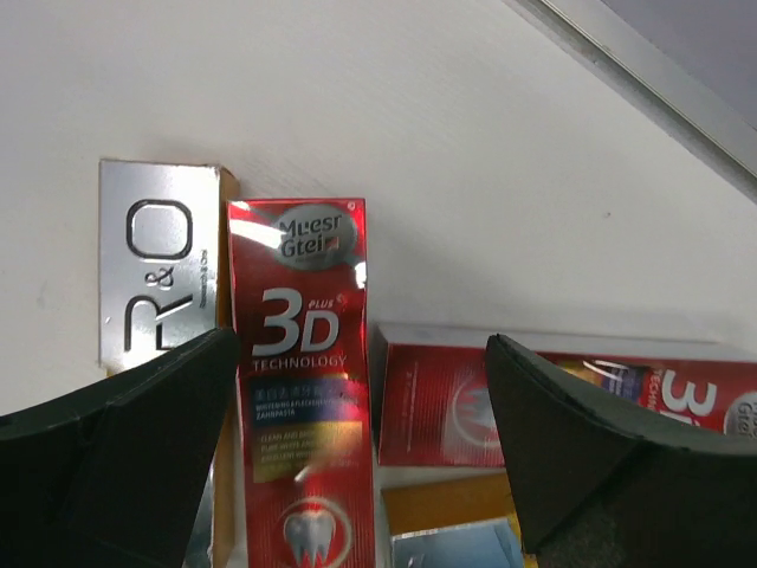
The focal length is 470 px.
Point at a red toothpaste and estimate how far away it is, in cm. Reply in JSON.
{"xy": [298, 249], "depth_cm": 19.1}
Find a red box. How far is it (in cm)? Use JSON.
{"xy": [438, 419], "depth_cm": 20.2}
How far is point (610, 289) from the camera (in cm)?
24.8
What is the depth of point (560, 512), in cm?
9.1
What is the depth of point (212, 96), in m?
0.219
